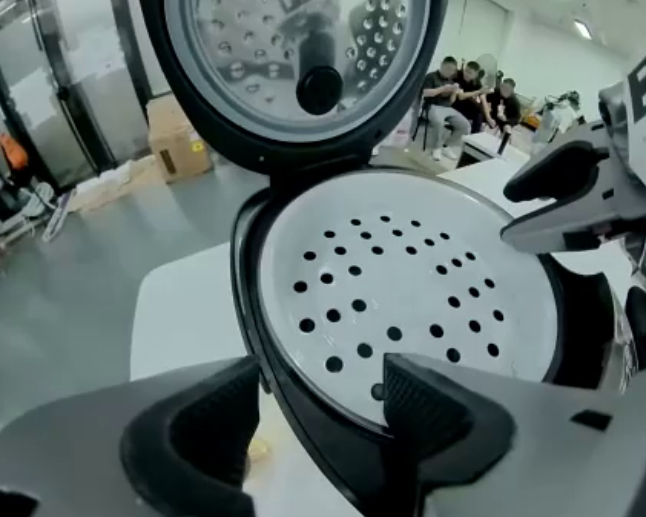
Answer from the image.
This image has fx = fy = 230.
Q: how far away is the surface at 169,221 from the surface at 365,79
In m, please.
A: 1.894m
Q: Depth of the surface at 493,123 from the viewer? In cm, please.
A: 258.2cm
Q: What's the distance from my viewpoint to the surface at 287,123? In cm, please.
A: 18.3cm
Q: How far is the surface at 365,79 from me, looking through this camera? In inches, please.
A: 7.4in
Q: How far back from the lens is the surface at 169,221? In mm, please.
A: 1607mm
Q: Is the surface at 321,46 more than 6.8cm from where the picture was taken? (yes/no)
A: Yes
